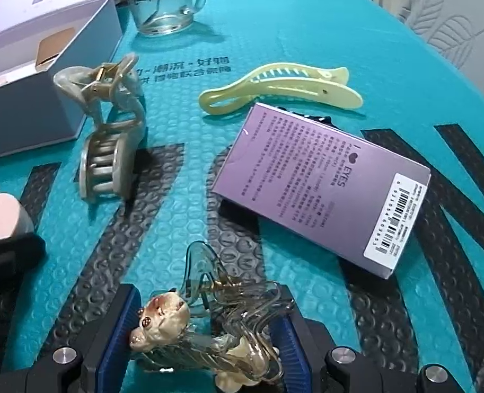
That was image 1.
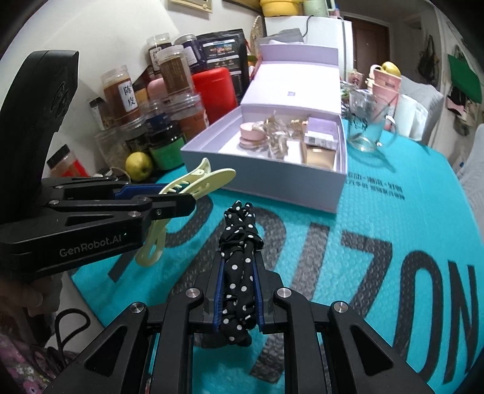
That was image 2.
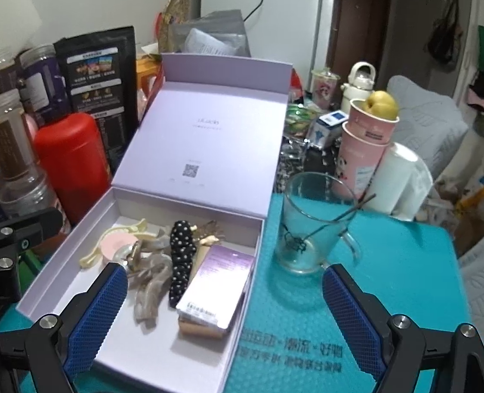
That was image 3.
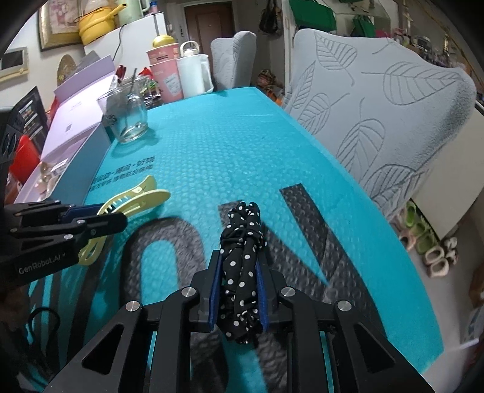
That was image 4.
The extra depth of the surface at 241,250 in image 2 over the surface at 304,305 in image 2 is four centimetres.
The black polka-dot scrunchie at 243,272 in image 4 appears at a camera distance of ten centimetres.
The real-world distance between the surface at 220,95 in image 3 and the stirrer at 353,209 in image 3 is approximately twenty-eight centimetres.
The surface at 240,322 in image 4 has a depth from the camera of eight centimetres.
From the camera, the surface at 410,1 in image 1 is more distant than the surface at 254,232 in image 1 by twenty-six centimetres.
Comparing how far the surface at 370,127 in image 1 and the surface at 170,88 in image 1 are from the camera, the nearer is the surface at 370,127 in image 1.
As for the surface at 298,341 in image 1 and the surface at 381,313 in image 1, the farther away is the surface at 381,313 in image 1.
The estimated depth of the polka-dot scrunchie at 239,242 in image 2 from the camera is eleven centimetres.
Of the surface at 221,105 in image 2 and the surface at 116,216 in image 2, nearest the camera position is the surface at 116,216 in image 2.
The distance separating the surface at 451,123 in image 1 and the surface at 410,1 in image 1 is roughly thirty-six centimetres.
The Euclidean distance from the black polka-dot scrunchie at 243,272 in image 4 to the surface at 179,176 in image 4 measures fifteen centimetres.
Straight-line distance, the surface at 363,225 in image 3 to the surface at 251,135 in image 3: twenty-three centimetres.
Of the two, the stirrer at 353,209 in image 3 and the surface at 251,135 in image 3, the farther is the surface at 251,135 in image 3.
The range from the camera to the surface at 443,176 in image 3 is one hundred sixty centimetres.
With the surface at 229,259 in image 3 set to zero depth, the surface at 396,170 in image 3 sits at eleven centimetres.
